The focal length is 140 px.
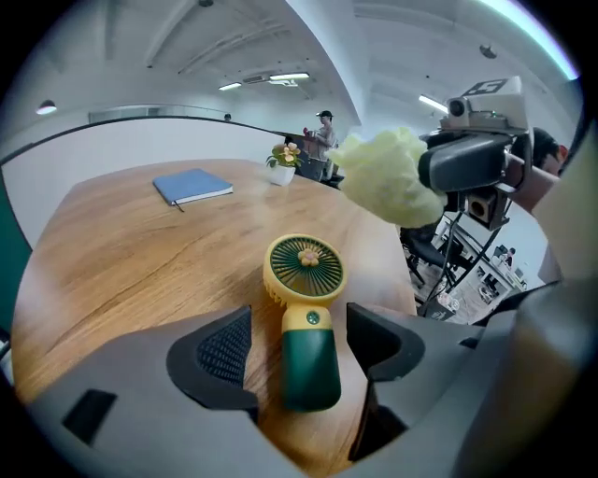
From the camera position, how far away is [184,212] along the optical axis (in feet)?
0.687

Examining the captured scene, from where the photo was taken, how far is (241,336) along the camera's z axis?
0.066 meters

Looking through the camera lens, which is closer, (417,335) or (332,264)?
(417,335)

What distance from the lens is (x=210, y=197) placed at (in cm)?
27.8

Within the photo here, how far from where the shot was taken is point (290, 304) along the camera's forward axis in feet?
0.298

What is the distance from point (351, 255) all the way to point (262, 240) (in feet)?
0.490

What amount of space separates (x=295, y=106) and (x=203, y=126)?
5.004 meters

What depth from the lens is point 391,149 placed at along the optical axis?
0.218 ft

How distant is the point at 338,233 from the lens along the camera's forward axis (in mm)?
288

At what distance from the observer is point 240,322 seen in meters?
0.066

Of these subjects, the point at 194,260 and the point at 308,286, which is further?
the point at 194,260

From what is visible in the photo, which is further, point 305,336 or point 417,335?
point 305,336

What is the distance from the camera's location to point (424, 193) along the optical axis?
6.9 centimetres

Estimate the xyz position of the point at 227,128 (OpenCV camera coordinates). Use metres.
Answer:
(-0.440, -0.681, 0.693)

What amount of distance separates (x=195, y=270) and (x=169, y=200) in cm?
19.9

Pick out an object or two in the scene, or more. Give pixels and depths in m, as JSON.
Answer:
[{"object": "small handheld fan", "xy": [306, 281], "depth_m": 0.097}]

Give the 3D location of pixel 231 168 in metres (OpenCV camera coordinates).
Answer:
(-0.305, -0.315, 0.569)

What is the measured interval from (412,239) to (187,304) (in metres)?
1.868
